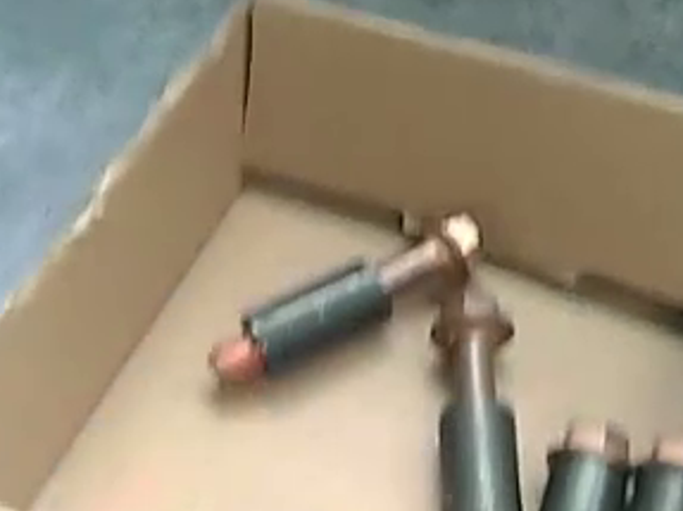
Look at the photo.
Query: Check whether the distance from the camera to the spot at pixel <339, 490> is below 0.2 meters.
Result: no
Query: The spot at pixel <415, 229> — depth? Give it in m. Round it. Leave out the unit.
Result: 0.29
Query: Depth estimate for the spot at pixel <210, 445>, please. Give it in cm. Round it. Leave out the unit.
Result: 26
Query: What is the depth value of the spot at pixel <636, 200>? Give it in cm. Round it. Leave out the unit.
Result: 26
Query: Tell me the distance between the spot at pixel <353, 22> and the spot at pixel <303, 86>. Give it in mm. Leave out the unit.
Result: 23
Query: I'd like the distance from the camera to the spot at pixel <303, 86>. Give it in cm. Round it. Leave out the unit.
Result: 28
